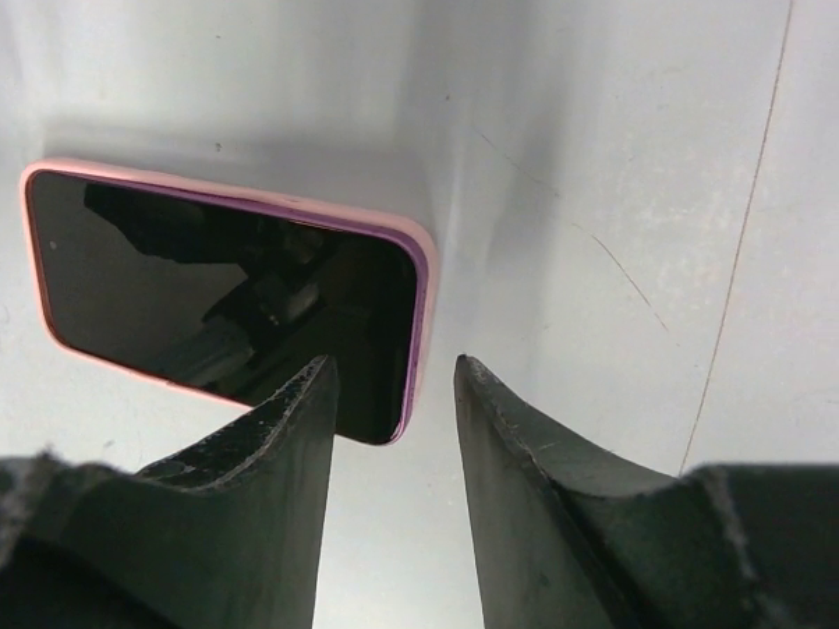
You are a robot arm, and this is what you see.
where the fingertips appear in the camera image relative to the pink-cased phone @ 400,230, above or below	Below.
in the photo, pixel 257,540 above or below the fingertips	Below.
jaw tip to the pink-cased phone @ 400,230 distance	3.9 centimeters.
